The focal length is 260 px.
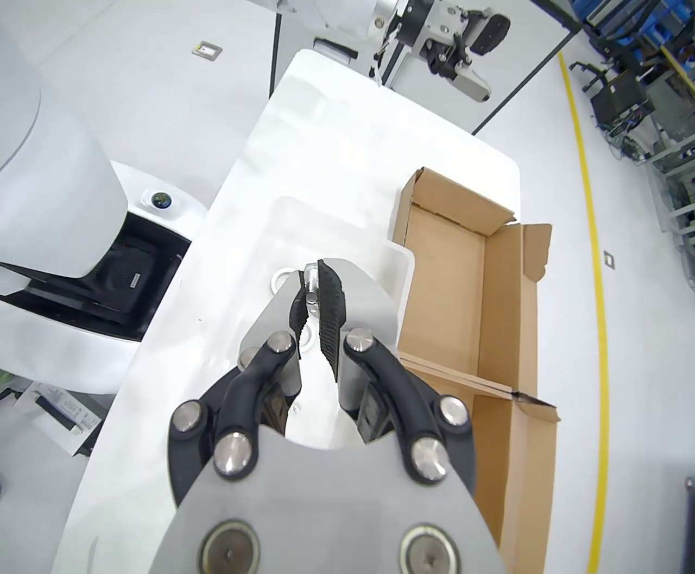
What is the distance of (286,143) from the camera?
45.6cm

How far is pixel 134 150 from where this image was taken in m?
1.07

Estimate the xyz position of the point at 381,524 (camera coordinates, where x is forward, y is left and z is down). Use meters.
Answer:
(0.047, -0.010, 0.047)

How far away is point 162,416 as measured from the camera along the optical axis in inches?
11.90

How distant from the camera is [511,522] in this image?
13.44 inches

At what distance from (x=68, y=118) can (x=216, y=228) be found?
0.630 feet

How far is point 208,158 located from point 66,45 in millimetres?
987

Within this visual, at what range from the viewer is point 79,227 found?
0.982 ft

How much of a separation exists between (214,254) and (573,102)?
3.72 m

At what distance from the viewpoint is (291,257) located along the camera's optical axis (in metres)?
0.40

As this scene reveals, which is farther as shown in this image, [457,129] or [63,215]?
[457,129]

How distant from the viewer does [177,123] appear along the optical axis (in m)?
1.15

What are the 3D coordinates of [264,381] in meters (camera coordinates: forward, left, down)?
(0.076, 0.020, 0.030)

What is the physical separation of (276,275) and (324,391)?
0.572 ft

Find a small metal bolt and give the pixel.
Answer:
(310, 287)

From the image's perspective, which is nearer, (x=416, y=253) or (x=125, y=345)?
(x=416, y=253)

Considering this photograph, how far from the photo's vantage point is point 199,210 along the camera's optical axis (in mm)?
692

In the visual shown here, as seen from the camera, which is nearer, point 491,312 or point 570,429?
point 491,312
